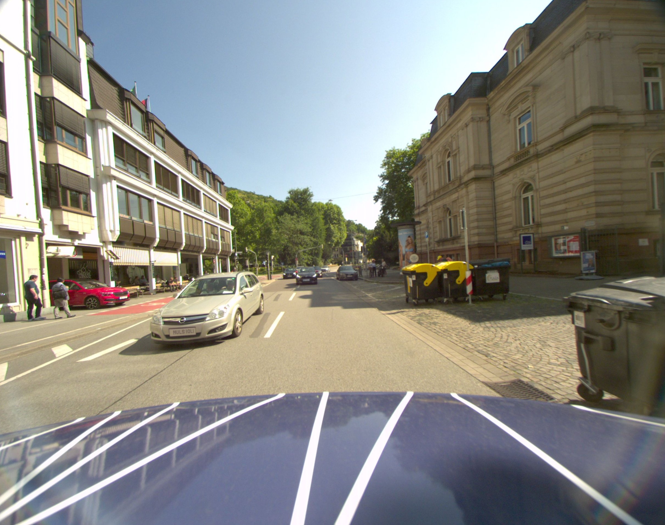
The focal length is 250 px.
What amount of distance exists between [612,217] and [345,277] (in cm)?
1640

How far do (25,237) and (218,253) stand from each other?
21835mm

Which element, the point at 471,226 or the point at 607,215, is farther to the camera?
the point at 471,226

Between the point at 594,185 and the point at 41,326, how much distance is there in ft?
76.6

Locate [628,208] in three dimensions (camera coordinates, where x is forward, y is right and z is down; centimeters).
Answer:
(1172, 1342, -244)

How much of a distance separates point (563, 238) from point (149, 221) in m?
26.2

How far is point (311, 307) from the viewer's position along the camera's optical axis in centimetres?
1012

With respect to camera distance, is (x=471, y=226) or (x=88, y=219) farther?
(x=471, y=226)

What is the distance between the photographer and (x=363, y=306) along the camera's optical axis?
9895 millimetres

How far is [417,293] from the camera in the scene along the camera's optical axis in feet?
27.9

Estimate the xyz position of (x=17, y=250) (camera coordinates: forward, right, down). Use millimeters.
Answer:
(9843, -12869, -465)

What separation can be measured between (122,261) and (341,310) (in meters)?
15.8

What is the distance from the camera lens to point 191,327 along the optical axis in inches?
186

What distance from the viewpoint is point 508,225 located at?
1652 cm

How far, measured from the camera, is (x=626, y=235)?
449 inches

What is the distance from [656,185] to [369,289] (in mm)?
14406

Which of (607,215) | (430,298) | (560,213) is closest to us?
(430,298)

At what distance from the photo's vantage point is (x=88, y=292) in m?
11.9

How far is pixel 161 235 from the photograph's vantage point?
19529 millimetres

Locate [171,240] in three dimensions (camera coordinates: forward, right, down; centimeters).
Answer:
(2080, -1369, -180)

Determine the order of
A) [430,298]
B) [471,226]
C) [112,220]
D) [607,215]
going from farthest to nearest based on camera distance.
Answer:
[471,226], [112,220], [607,215], [430,298]

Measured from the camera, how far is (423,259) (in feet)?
96.3

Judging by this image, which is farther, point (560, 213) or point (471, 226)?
point (471, 226)
